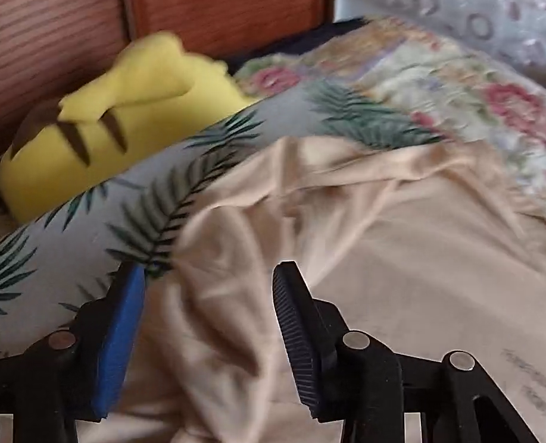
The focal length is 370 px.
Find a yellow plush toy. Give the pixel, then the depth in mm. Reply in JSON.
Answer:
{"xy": [127, 117], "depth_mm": 472}

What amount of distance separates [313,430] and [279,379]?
32 millimetres

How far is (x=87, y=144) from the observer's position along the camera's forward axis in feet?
1.403

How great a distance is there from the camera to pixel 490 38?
148.8 centimetres

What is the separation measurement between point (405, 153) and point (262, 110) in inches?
5.28

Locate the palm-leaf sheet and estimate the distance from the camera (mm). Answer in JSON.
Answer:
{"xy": [68, 241], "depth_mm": 221}

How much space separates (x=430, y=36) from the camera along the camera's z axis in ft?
3.612

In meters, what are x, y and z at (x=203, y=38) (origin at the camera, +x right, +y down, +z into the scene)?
(-0.163, -0.454, 0.833)

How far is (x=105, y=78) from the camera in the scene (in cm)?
44.3

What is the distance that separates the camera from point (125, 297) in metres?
0.092

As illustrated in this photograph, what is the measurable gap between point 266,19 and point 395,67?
1.297 feet

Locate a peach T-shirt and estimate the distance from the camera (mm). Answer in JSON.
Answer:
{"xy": [418, 278], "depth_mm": 213}

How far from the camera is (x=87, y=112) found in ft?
1.412

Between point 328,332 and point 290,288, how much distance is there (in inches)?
0.82

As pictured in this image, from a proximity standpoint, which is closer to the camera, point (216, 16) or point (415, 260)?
point (415, 260)

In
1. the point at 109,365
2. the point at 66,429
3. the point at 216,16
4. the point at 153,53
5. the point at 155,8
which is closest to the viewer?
the point at 66,429

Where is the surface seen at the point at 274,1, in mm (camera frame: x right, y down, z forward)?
(27, -630, 939)

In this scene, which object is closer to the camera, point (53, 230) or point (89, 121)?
point (53, 230)

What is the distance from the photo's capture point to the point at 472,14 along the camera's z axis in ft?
4.850

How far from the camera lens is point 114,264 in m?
0.213
